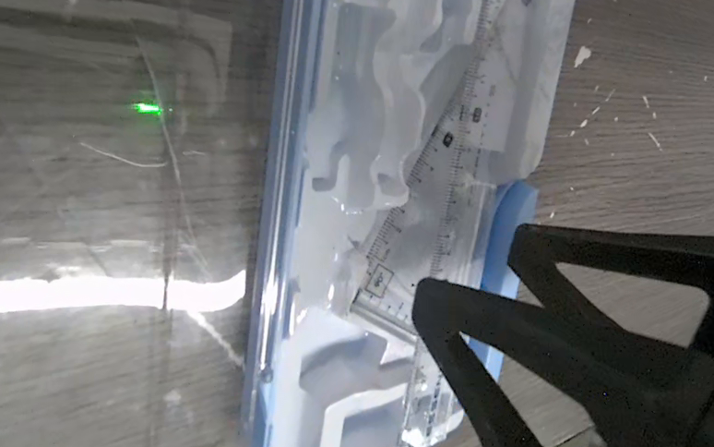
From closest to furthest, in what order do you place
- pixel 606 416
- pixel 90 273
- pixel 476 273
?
pixel 606 416 < pixel 90 273 < pixel 476 273

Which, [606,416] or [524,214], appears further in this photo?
[524,214]

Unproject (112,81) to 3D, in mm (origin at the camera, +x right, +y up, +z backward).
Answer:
(-53, 29, -134)

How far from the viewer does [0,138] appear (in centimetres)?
12.3

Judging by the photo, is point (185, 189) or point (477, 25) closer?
point (185, 189)

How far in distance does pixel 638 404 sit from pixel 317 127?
0.302 feet

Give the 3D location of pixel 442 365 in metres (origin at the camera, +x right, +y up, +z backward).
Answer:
(0.023, -0.035, -0.164)

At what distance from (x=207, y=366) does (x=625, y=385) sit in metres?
0.11

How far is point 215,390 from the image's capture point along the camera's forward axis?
0.17m

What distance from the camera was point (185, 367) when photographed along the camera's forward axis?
0.547ft

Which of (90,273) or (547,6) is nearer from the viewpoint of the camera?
(90,273)

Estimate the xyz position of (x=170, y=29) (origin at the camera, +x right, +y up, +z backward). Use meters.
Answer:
(-0.042, 0.041, -0.138)

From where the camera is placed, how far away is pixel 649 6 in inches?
10.62

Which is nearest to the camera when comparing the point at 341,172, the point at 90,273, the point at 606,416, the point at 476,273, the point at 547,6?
the point at 606,416

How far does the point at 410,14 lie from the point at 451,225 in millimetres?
65

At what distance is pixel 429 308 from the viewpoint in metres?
0.17

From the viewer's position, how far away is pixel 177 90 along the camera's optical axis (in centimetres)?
14.4

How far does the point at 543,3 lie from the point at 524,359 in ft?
0.35

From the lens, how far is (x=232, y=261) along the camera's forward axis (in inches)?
6.58

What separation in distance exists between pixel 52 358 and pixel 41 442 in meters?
0.02

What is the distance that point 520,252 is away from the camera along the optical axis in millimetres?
194

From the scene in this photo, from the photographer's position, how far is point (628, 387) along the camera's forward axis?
0.12 m

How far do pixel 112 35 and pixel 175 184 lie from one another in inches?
1.38
